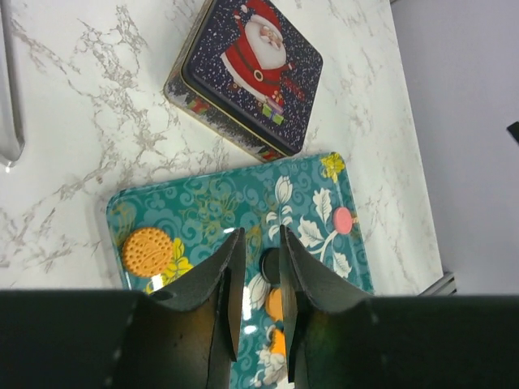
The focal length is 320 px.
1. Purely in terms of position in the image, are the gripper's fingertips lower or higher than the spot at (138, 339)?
Higher
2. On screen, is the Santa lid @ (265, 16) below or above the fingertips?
Above
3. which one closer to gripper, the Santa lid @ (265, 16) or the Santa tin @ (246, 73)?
Santa tin
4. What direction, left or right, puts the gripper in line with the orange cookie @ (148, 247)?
left
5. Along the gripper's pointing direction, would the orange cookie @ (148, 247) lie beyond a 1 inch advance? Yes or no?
Yes
